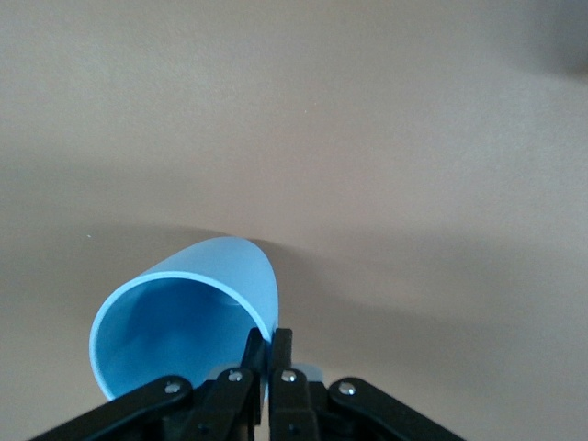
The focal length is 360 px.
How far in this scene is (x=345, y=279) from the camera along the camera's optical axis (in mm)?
266

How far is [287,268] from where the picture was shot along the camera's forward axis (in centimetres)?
26.5

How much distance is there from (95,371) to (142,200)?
13.7 centimetres

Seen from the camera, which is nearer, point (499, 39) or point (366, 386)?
point (366, 386)

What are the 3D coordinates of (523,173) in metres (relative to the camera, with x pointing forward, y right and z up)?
(0.250, 0.161, 0.035)

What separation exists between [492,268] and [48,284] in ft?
1.107

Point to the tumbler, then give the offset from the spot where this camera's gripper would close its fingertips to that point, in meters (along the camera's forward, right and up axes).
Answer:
[197,299], offset (0.071, -0.054, 0.009)

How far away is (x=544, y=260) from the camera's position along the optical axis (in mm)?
262

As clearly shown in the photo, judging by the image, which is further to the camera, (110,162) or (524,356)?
(524,356)

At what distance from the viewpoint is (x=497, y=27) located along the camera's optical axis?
0.764 feet

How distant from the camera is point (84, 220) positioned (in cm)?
26.1

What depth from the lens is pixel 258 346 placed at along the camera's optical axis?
0.141m

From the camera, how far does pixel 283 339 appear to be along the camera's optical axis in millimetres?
147

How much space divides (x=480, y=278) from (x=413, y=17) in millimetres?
190

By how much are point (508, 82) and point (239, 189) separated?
0.199 metres

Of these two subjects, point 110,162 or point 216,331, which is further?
point 110,162

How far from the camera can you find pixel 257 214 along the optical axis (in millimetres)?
258

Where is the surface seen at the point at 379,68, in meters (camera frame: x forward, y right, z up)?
(0.239, 0.056, 0.104)
